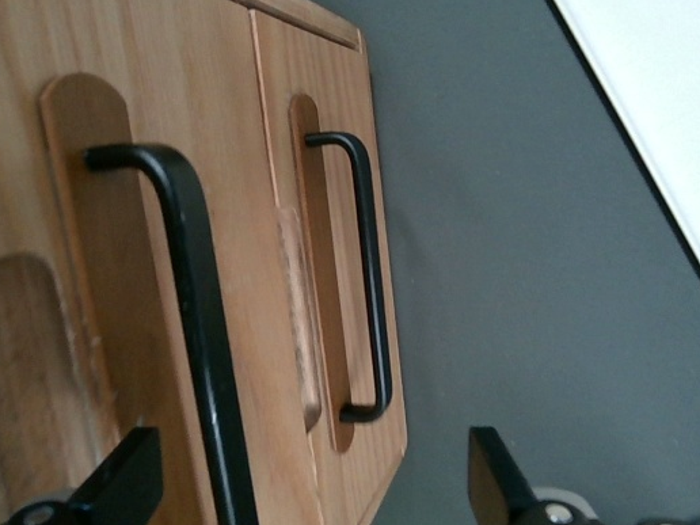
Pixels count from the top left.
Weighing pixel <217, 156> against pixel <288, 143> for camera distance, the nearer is pixel <217, 156>.
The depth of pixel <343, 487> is 31.5 cm.
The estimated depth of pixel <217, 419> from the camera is 15.2 cm.
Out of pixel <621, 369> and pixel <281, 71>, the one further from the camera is pixel <621, 369>.
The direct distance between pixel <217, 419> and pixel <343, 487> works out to 18.9 cm.
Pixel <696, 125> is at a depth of 33.0 cm.
